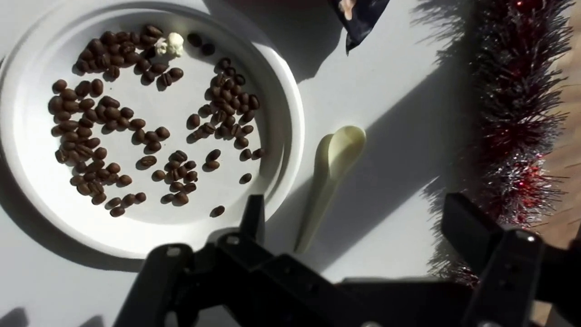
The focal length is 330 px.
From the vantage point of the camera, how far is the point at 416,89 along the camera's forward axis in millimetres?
321

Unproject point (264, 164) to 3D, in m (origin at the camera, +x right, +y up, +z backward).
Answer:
(-0.026, 0.001, -0.302)

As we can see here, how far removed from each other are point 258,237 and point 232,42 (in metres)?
0.179

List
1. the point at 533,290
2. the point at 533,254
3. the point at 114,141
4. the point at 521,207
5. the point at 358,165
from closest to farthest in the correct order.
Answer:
the point at 533,290, the point at 533,254, the point at 114,141, the point at 358,165, the point at 521,207

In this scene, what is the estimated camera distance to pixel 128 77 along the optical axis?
252mm

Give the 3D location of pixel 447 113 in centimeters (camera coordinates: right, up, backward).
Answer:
(15.8, 5.3, -33.9)

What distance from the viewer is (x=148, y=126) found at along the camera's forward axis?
26.7 centimetres

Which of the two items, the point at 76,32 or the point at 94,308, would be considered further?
the point at 94,308

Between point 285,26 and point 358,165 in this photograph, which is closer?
point 285,26

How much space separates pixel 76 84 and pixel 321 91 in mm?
191

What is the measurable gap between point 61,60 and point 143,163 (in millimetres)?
91

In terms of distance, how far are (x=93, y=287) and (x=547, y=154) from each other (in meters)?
0.457

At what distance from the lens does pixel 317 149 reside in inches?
12.39

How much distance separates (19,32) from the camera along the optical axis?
0.744 feet

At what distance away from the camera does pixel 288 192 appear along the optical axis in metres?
0.322

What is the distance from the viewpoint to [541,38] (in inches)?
11.72

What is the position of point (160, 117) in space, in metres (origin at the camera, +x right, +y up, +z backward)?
(-0.106, 0.038, -0.268)

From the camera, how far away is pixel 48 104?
24.2 cm

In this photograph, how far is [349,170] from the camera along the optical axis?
1.087ft

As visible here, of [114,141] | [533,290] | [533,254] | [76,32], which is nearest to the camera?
[533,290]

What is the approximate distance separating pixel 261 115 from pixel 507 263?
0.225m

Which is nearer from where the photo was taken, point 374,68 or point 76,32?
point 76,32

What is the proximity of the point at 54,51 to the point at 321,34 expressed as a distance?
0.197m
